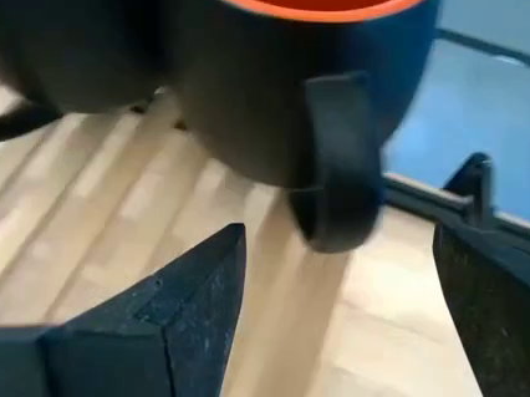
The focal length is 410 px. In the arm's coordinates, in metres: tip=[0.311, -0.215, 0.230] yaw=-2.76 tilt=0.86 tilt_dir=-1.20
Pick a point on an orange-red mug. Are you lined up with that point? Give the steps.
Orange-red mug: at (304, 61)
Going straight down, the gripper lands at: (342, 247)
Gap right in the image: about -0.011 m
Gap up in the image: about 0.044 m
Image right, in the arm's axes = (cos(yaw), sin(yaw)) = (cos(-2.76), sin(-2.76)) = (-0.928, -0.372)
Image up, in the arm's axes = (-sin(yaw), cos(yaw)) = (0.372, -0.928)
Move = gap right * image right + gap up * image up = -0.011 * (-0.928, -0.372) + 0.044 * (0.372, -0.928) = (0.027, -0.037) m
Target = tip + move = (0.311, -0.215) + (0.027, -0.037) = (0.338, -0.252) m
Length of the move = sqrt(0.027^2 + (-0.037)^2) = 0.046 m
Lined up (within 0.02 m)? 0.046 >= 0.02, so no
